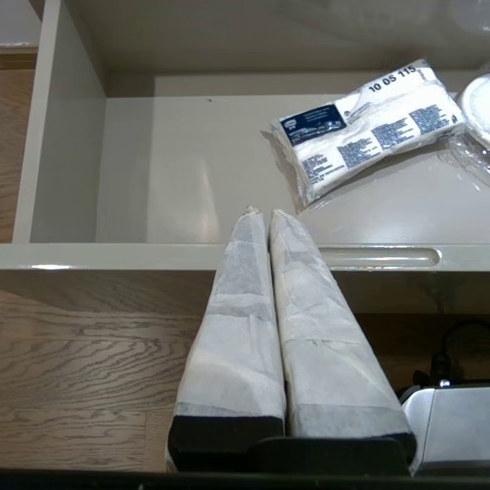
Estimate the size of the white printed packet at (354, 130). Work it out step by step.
Physical span: about 19.4 cm
Edges: (292, 162), (444, 86)
Span in the image = sqrt((444 - 292)^2 + (162 - 86)^2) = 170 px
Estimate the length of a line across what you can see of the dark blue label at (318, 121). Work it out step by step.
Physical span: about 6.7 cm
Edges: (286, 133), (339, 114)
Span in the image = sqrt((339 - 286)^2 + (133 - 114)^2) = 56 px
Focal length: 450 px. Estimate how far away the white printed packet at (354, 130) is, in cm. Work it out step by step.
Depth = focal length * physical span / span in the image = 450 * 19.4 / 170 = 51.4 cm
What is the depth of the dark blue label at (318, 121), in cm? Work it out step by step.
Depth = focal length * physical span / span in the image = 450 * 6.7 / 56 = 53.8 cm
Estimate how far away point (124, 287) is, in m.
0.374
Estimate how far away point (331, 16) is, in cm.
48.0
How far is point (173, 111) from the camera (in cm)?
57.4
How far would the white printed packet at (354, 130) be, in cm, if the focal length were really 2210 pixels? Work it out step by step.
Depth = focal length * physical span / span in the image = 2210 * 19.4 / 170 = 252.2 cm
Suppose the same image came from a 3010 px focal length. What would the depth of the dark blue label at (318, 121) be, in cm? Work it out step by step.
Depth = focal length * physical span / span in the image = 3010 * 6.7 / 56 = 360.1 cm
